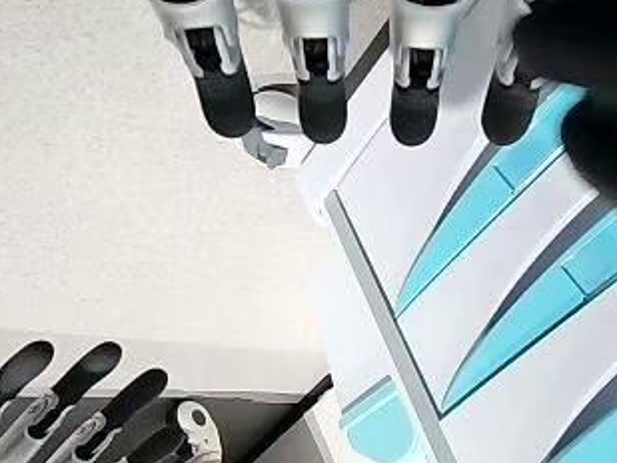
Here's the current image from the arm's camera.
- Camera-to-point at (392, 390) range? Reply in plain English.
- Looks like 65.3 cm.
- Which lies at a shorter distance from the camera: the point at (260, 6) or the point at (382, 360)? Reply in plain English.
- I'd say the point at (382, 360).
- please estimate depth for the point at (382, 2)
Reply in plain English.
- It's 80.9 cm away.
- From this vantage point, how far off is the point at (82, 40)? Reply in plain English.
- 76.2 cm.
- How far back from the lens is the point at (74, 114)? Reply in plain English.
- Its depth is about 81.8 cm.
